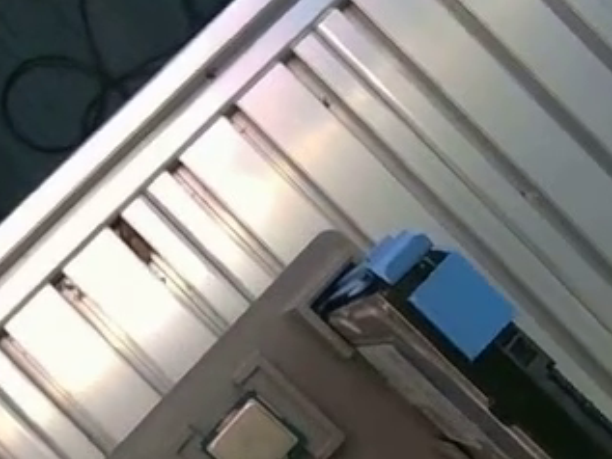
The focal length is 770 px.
1. Compute the depth of point (406, 452) in camera coordinates. Give it in inches. A rough figure will do.
approximately 14 inches
2. Depth estimate for point (224, 68), please. Give it in inches. A rough figure will do.
approximately 16 inches
3. What distance separates point (543, 396) from the camera? Give it in inches. A rough figure will do.
approximately 9 inches
4. Estimate, in the real 3D scene, the distance from point (477, 81) to point (134, 170). Give it in inches. A rough figure will do.
approximately 7 inches
